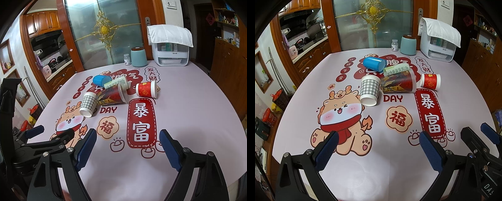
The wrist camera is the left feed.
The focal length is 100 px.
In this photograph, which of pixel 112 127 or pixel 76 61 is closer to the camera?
pixel 112 127

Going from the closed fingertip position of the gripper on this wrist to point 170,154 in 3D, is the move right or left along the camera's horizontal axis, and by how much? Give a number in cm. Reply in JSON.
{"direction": "right", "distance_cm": 4.3}

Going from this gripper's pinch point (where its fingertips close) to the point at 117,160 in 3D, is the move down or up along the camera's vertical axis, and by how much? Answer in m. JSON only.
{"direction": "down", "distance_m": 0.114}

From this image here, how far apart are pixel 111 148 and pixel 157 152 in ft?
0.436

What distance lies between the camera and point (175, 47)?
0.482m

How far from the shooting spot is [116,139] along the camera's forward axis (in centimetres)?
28.0

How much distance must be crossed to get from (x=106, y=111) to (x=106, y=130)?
92mm

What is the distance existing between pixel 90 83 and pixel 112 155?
0.494 metres

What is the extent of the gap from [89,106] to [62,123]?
18.6cm

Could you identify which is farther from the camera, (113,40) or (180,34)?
(113,40)

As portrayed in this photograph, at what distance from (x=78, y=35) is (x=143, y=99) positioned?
2.702 feet

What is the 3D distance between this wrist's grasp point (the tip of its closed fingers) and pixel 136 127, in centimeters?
17.6

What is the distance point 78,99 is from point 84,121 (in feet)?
0.627

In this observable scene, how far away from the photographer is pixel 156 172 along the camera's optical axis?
0.627ft

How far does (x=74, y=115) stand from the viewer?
39.0 cm

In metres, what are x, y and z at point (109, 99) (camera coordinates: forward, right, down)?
(0.351, -0.071, -0.026)

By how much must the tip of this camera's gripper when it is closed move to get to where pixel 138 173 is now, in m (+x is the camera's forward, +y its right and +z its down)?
(0.068, 0.027, 0.137)

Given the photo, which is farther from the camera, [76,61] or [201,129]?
[76,61]

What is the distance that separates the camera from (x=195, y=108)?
0.304m

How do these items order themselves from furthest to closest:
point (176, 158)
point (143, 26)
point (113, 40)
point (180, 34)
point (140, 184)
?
1. point (113, 40)
2. point (143, 26)
3. point (180, 34)
4. point (140, 184)
5. point (176, 158)

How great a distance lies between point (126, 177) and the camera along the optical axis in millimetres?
195

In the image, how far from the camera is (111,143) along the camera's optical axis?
0.898 feet

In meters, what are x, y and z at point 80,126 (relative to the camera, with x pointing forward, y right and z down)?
(0.338, -0.190, 0.081)

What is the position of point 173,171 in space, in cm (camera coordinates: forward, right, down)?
(18.1, 11.9, 16.8)

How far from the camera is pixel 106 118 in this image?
34.7 cm

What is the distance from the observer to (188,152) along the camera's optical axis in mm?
69

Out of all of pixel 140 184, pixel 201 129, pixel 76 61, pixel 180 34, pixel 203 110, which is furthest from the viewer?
pixel 76 61
